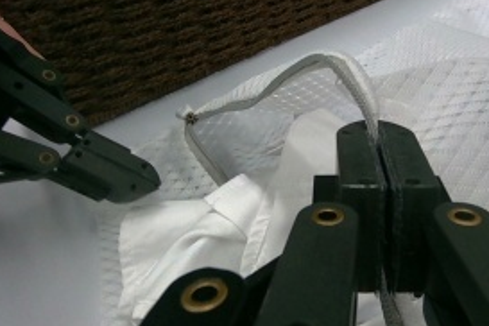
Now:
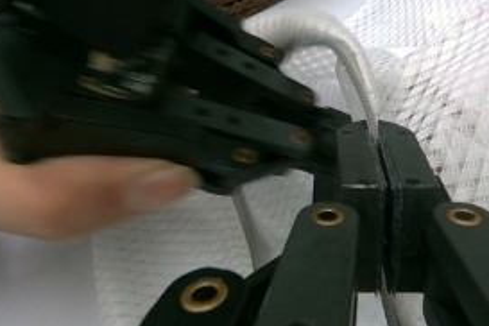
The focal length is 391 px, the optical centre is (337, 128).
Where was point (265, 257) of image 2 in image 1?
hidden
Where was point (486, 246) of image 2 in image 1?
on the gripper
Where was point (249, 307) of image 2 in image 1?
on the gripper
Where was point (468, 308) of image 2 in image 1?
on the gripper
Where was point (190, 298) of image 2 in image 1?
on the gripper
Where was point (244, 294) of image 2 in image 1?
on the gripper
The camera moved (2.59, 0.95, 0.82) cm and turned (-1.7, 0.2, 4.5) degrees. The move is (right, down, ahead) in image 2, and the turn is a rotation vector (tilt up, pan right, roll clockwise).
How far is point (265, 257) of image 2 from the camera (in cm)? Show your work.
Match in image 1: hidden, so can't triangulate
Estimated depth ≈ 18.0 cm
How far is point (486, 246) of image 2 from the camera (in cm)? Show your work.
Match in image 1: it moves with the camera, so can't triangulate
Estimated depth ≈ 7.5 cm
